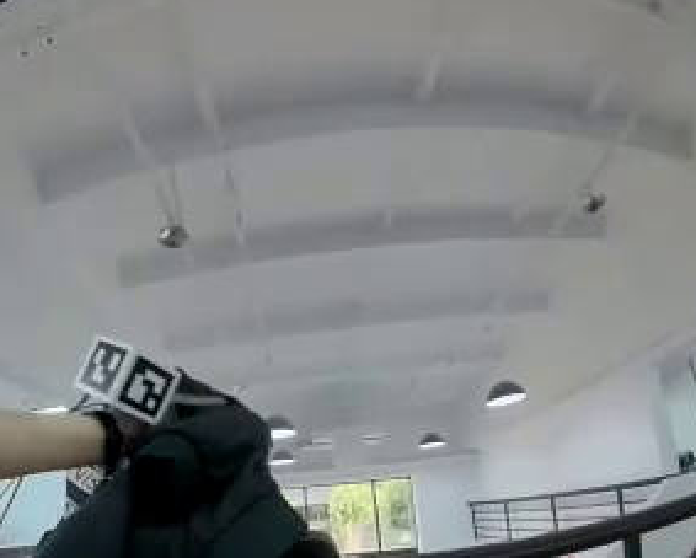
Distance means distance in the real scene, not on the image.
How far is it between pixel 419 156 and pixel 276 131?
1.217 m

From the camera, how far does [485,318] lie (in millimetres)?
5327

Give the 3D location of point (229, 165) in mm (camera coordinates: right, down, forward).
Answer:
(-772, -829, 2666)

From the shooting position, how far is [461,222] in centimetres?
409.4

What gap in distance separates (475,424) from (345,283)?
4.511 m

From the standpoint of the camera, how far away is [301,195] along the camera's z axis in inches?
130.93

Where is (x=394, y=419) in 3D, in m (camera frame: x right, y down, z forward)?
(1.004, 2.585, 7.152)

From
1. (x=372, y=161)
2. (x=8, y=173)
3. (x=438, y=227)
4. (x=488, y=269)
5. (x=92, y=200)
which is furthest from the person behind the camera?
(x=488, y=269)

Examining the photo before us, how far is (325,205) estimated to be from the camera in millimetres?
3501

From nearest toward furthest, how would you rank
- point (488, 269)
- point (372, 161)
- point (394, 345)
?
point (372, 161) → point (488, 269) → point (394, 345)

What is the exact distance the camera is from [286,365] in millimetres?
5381

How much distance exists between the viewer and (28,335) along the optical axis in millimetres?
1871

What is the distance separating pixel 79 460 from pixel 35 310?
8.306ft

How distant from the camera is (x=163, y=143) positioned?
2.404 m

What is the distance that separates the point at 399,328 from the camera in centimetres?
519.9

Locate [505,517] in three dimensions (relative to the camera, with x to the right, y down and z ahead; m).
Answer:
(3.046, 3.763, 5.909)

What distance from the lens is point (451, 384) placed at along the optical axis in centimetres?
663.7

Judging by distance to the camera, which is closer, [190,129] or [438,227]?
[190,129]

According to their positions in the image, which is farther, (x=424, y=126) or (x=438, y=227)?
(x=438, y=227)

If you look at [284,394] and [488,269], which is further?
[284,394]

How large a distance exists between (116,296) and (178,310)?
824mm

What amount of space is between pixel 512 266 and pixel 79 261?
15.271 ft

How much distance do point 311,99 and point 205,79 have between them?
68.8 centimetres
